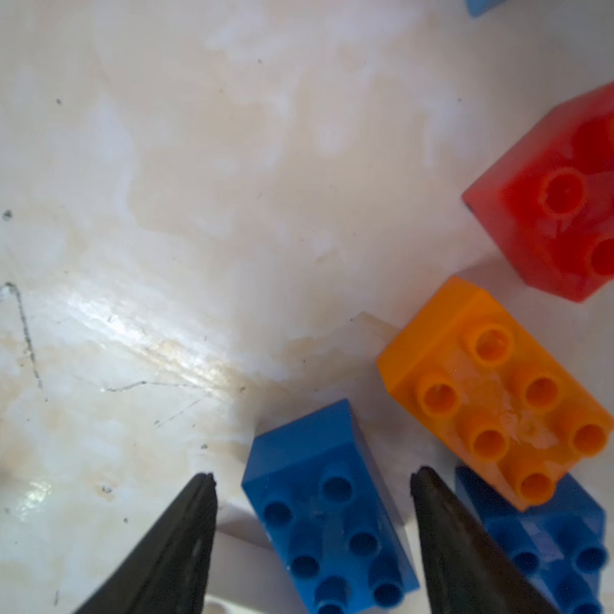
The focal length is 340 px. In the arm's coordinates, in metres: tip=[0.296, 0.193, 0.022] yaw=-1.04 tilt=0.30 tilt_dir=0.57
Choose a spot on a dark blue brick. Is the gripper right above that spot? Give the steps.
Dark blue brick: at (330, 509)
Spot straight below the gripper: (317, 494)
Error right in the image ~ 0.003 m
Error up in the image ~ 0.002 m
Image right, in the arm's axes = (cos(yaw), sin(yaw)) = (cos(-1.04), sin(-1.04)) = (0.506, -0.862)
Image up, in the arm's axes = (-sin(yaw), cos(yaw)) = (0.862, 0.506)
Move = error right * image right + error up * image up = 0.003 * (0.506, -0.862) + 0.002 * (0.862, 0.506) = (0.003, -0.002) m
Target = tip + move = (0.296, 0.193) + (0.003, -0.002) = (0.299, 0.191) m
Length of the move = sqrt(0.003**2 + (-0.002)**2) = 0.004 m
Lined up (within 0.02 m)? 0.004 < 0.02, so yes
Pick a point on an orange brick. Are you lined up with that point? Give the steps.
Orange brick: at (499, 393)
Spot straight below the gripper: (317, 494)
Error right in the image ~ 0.044 m
Error up in the image ~ 0.031 m
Image right, in the arm's axes = (cos(yaw), sin(yaw)) = (cos(-1.04), sin(-1.04)) = (0.506, -0.862)
Image up, in the arm's axes = (-sin(yaw), cos(yaw)) = (0.862, 0.506)
Move = error right * image right + error up * image up = 0.044 * (0.506, -0.862) + 0.031 * (0.862, 0.506) = (0.049, -0.022) m
Target = tip + move = (0.296, 0.193) + (0.049, -0.022) = (0.345, 0.171) m
Length of the move = sqrt(0.049**2 + (-0.022)**2) = 0.054 m
Lined up (within 0.02 m)? 0.054 >= 0.02, so no
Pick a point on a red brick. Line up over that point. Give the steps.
Red brick: at (578, 197)
Spot straight below the gripper: (317, 494)
Error right in the image ~ 0.053 m
Error up in the image ~ 0.073 m
Image right, in the arm's axes = (cos(yaw), sin(yaw)) = (cos(-1.04), sin(-1.04)) = (0.506, -0.862)
Image up, in the arm's axes = (-sin(yaw), cos(yaw)) = (0.862, 0.506)
Move = error right * image right + error up * image up = 0.053 * (0.506, -0.862) + 0.073 * (0.862, 0.506) = (0.090, -0.009) m
Target = tip + move = (0.296, 0.193) + (0.090, -0.009) = (0.386, 0.184) m
Length of the move = sqrt(0.090**2 + (-0.009)**2) = 0.090 m
Lined up already (within 0.02 m)? 0.090 >= 0.02, so no
